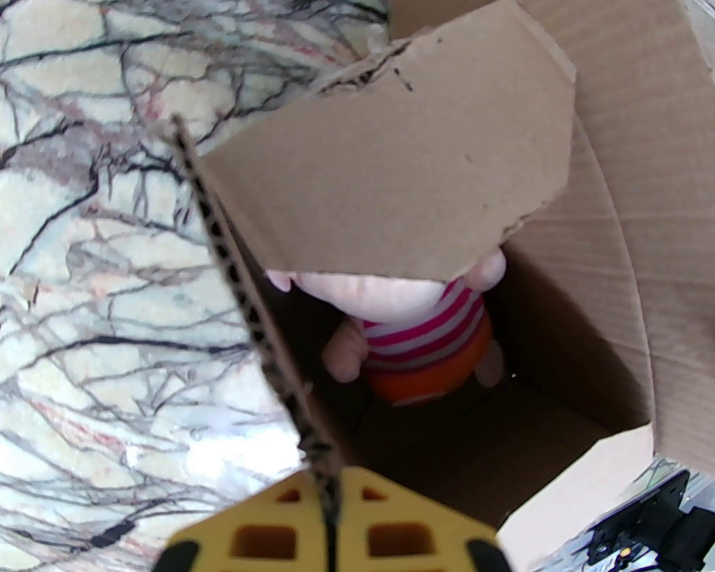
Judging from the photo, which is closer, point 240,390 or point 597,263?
point 597,263

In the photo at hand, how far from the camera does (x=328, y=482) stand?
3.19 inches

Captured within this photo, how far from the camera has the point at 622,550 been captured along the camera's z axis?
1.531 feet

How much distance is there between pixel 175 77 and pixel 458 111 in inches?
8.32

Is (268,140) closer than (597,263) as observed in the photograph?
Yes

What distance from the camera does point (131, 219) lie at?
26.5cm

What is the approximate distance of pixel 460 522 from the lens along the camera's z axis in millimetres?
69

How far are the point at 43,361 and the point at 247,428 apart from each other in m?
0.149

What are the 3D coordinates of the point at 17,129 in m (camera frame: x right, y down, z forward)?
(-0.225, -0.101, 0.233)

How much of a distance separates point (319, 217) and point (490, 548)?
0.091m

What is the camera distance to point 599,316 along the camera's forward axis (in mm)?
192

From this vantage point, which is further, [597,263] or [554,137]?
[597,263]

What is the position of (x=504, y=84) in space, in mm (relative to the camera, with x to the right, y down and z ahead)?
(48, -64, 134)

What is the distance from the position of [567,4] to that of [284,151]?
0.346 feet

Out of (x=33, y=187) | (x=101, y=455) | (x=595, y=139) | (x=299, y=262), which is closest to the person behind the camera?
(x=299, y=262)

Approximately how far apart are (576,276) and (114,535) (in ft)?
1.178

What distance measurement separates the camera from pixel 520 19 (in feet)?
0.450

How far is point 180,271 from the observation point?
0.278 m

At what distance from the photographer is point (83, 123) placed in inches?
9.72

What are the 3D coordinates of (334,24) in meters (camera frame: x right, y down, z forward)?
(-0.014, -0.179, 0.284)

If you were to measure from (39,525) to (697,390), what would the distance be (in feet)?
1.427

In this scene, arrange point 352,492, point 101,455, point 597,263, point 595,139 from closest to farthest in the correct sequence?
1. point 352,492
2. point 595,139
3. point 597,263
4. point 101,455

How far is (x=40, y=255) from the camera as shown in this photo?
0.249m
